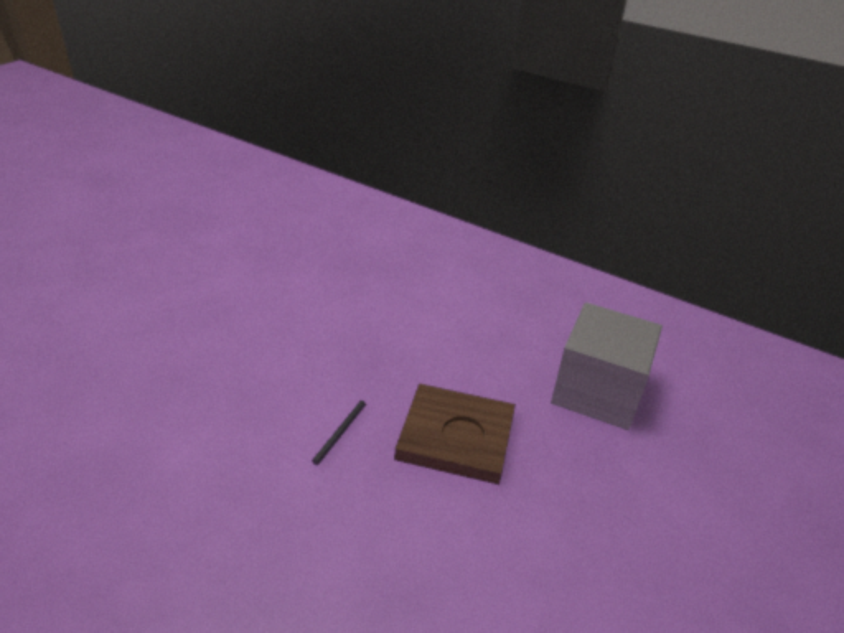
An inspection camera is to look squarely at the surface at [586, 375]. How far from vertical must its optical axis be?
roughly 90°
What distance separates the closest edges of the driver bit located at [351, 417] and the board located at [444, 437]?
roughly 29 mm
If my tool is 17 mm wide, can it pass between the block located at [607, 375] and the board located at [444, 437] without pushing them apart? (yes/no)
yes
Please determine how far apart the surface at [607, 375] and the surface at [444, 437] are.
roughly 108 mm
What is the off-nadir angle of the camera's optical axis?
roughly 51°
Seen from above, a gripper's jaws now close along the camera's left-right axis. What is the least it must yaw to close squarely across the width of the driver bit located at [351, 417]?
roughly 24°
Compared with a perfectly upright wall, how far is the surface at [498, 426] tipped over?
roughly 90°
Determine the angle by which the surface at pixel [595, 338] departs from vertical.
roughly 90°
